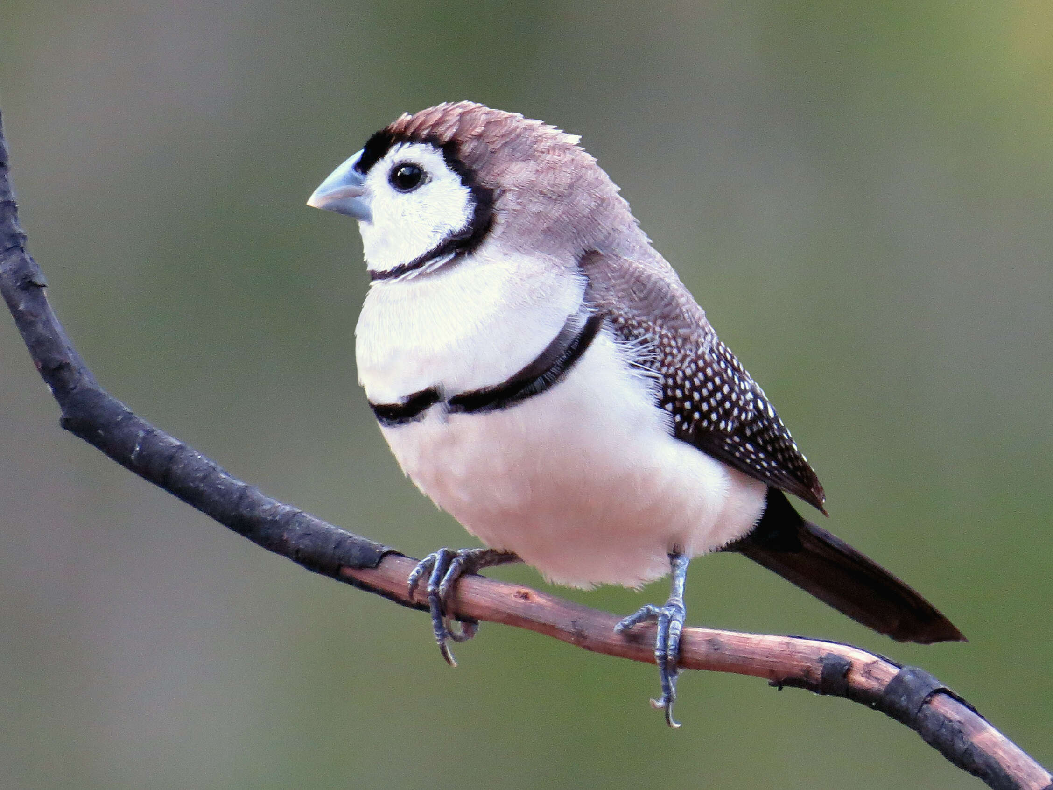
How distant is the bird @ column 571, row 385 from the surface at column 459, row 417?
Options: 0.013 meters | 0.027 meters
0.013 meters
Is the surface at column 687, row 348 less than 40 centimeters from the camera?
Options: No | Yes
Yes
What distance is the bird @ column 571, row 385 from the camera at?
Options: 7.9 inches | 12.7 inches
7.9 inches
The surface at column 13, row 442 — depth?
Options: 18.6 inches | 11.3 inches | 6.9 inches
11.3 inches
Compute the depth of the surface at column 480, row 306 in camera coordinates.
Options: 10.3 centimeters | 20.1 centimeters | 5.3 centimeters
20.1 centimeters
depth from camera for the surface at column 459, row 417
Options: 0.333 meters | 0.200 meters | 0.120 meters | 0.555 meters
0.200 meters
